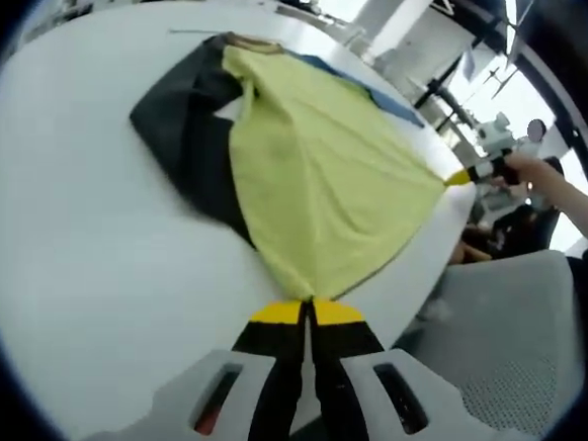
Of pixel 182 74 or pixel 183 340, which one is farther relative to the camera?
pixel 182 74

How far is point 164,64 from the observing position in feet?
0.603

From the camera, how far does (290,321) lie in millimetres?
91

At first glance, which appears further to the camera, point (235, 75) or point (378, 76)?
point (378, 76)

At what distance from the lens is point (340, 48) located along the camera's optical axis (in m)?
0.644

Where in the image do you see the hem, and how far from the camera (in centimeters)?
[434,185], 30.6 centimeters

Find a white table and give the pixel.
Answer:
[64, 236]

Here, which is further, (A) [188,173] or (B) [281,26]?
(B) [281,26]

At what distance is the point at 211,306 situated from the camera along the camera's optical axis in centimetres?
10.5

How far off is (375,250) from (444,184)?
0.269m

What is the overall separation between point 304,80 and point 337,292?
1.001 feet

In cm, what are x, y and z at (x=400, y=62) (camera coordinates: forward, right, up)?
(313.5, 215.3, 324.4)

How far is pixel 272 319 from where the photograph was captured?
0.092 metres

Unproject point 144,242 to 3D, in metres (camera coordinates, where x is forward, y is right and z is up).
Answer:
(0.103, -0.088, -0.014)

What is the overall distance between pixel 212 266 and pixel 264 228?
4.4cm

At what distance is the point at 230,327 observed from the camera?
0.342 feet

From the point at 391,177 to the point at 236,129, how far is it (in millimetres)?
189

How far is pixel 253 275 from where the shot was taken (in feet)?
0.409

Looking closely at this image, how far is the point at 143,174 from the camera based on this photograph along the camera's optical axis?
0.394 ft
